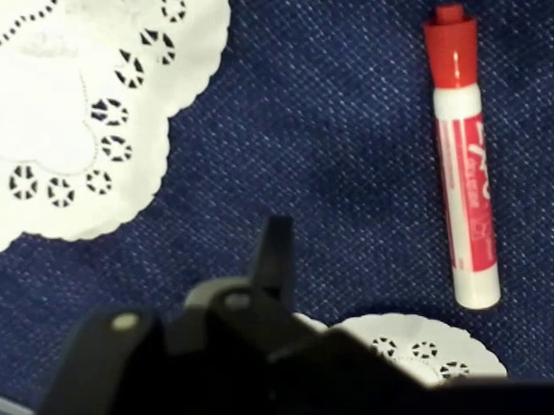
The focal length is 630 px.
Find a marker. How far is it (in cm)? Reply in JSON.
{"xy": [453, 27], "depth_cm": 21.0}
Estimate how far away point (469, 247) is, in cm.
24.1
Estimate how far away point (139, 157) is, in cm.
24.6
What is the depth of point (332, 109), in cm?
23.6
